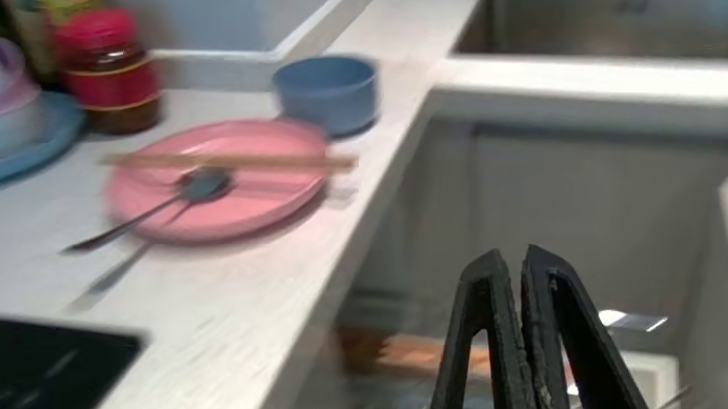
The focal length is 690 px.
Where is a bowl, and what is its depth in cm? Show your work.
Pixel: (321, 84)
Edges: (278, 96), (377, 96)
Size in pixels = 377 − 278 = 99 px
Physical size ≈ 10.2 cm
Depth = focal length × physical size ÷ size in pixels = 690 × 10.2 ÷ 99 = 71.1 cm
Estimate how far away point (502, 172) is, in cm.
90.5
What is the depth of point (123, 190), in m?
0.614
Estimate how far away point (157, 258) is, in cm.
56.1
